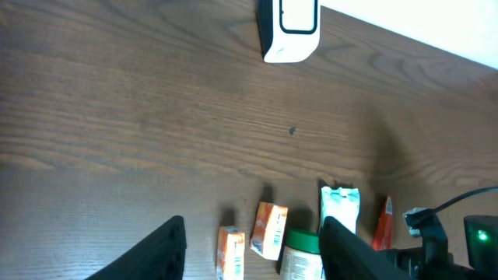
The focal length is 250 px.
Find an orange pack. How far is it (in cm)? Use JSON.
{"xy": [272, 213], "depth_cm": 36.2}
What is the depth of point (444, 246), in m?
0.38
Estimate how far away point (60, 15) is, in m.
0.33
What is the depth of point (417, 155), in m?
0.58
